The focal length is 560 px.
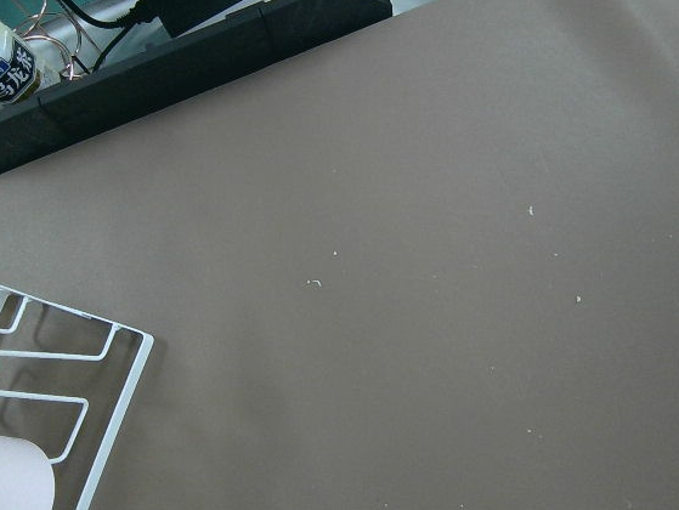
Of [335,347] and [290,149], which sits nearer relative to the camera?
[335,347]

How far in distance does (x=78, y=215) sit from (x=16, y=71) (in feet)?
0.387

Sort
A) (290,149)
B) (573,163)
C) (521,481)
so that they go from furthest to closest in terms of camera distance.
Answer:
(290,149) → (573,163) → (521,481)

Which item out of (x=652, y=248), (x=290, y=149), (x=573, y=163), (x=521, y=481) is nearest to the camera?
(x=521, y=481)

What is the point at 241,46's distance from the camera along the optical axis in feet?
1.481

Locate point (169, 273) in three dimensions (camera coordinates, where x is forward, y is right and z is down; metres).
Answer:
(0.429, -0.129, 0.014)

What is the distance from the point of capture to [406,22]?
473 millimetres

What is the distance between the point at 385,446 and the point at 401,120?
0.244m

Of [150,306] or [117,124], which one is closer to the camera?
[150,306]

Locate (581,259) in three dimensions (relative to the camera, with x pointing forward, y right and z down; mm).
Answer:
(396, 170, 3)

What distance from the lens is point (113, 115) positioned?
465mm

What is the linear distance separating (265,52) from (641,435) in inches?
15.52

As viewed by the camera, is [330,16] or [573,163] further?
[330,16]

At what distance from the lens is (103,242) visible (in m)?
0.443

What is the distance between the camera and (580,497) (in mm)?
350

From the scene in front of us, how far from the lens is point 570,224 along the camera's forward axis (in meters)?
0.404

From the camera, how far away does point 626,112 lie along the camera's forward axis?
0.426m

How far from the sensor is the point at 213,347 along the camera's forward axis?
1.336ft

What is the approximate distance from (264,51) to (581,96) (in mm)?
253

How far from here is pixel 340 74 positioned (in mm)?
466

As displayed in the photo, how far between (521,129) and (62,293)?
37.3 cm

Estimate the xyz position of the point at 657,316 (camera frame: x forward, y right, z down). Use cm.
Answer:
(37.8, 21.4, 4.1)

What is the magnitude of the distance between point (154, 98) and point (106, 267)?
0.471 ft
